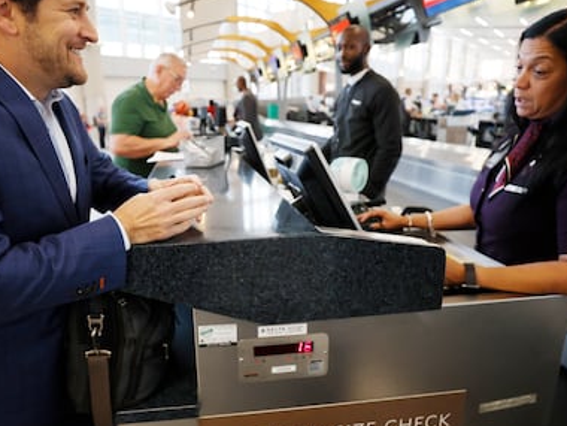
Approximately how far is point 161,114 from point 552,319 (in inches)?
97.6

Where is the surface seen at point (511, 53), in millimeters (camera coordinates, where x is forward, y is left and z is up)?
(24273, -13126, 9350)

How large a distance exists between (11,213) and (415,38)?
7560mm

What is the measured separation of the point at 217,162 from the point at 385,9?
597cm

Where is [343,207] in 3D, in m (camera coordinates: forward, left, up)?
(0.92, -0.13, 0.02)

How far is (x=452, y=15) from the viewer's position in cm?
496

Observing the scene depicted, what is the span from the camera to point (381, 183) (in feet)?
9.58

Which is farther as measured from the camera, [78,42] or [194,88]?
[194,88]

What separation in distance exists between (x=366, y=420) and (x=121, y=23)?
68.1ft

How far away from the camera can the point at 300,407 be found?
0.98 meters

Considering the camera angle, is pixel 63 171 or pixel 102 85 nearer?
pixel 63 171

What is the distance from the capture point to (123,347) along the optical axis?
0.80 metres

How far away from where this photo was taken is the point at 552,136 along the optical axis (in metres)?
1.21

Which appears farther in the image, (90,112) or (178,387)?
(90,112)

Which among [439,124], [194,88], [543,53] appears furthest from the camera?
[194,88]

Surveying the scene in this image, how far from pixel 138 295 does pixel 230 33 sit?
15.6 metres

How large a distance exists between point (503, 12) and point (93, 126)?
11.6 metres

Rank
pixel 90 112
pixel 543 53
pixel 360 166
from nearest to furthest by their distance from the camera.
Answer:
pixel 543 53, pixel 360 166, pixel 90 112

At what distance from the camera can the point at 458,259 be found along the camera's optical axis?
1161mm

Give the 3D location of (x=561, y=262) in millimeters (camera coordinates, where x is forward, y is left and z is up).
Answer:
(1093, -699, -122)

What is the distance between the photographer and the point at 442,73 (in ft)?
85.4

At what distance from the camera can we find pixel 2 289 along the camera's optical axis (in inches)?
25.6

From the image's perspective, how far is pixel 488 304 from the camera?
100cm
